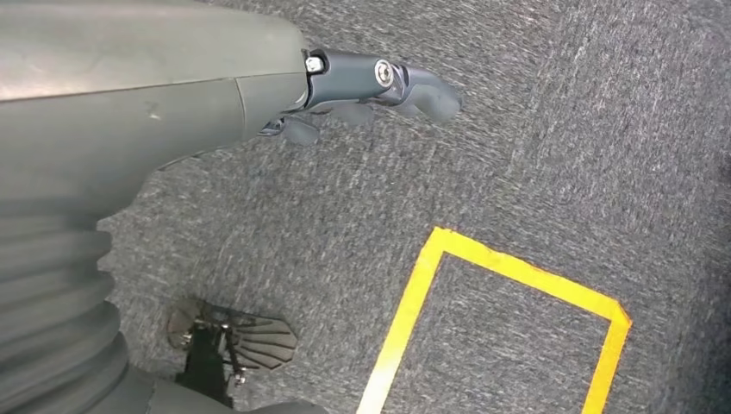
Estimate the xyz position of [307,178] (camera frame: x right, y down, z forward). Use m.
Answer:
(-0.078, -0.033, 0.494)

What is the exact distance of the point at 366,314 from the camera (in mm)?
515

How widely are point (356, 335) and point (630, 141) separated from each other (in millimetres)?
467

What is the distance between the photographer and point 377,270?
1.673 feet

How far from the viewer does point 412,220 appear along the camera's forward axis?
506mm

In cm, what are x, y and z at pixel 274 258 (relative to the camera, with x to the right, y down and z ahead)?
(-12.3, 7.3, 50.1)

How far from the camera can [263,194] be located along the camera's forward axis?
49.3 cm

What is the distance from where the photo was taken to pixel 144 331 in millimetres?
502

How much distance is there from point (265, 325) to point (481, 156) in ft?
1.216

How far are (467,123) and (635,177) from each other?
252 mm

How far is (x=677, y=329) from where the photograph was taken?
541 mm

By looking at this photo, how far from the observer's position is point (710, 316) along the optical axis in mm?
541

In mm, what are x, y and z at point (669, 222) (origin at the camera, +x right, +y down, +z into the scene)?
(432, 26, 524)

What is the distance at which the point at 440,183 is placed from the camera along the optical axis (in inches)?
19.82

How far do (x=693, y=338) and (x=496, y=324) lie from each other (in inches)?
11.82

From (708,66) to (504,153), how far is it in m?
0.305

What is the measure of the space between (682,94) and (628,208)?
17.1cm

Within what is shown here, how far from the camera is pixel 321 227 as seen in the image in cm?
50.0
